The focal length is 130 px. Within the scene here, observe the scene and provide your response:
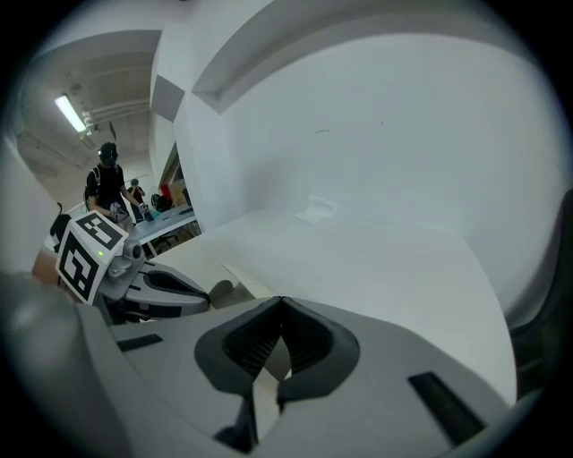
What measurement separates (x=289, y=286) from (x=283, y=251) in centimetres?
10.8

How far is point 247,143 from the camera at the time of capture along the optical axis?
56.5 centimetres

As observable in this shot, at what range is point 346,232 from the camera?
0.350 m

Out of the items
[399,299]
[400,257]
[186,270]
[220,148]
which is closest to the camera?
[399,299]

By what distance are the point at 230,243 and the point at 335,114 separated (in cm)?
49.5

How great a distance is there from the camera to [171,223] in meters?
0.874

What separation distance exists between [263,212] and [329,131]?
0.419m

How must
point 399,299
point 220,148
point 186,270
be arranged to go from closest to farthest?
point 399,299, point 186,270, point 220,148

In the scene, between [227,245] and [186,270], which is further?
[227,245]

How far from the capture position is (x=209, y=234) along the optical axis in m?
0.469

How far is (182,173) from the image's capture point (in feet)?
3.050

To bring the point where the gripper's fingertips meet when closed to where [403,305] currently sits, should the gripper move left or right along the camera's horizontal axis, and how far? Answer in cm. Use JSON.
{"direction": "right", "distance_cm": 17.3}

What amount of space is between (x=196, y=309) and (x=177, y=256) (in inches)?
12.16

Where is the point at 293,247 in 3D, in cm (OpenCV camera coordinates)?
(1.6, 4.5, 32.9)

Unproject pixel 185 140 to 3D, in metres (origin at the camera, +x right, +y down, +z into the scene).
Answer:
(-0.573, -0.504, 0.583)

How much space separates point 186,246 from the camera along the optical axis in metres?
0.404

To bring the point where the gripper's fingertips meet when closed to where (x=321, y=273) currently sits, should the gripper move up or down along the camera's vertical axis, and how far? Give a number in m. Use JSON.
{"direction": "down", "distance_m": 0.027}

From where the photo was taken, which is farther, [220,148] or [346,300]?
[220,148]

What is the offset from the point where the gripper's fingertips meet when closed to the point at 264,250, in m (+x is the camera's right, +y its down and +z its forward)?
(-0.048, 0.001, 0.226)

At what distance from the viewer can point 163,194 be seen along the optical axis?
107.65 inches

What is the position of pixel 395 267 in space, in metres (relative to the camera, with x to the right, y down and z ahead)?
(0.202, 0.072, 0.206)

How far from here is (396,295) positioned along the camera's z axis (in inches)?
6.25

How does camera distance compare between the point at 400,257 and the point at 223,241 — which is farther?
the point at 223,241

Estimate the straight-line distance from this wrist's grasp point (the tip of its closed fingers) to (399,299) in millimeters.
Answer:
186

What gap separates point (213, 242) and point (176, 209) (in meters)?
1.426

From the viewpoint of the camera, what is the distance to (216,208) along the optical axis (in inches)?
28.35

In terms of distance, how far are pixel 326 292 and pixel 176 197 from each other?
310.1cm
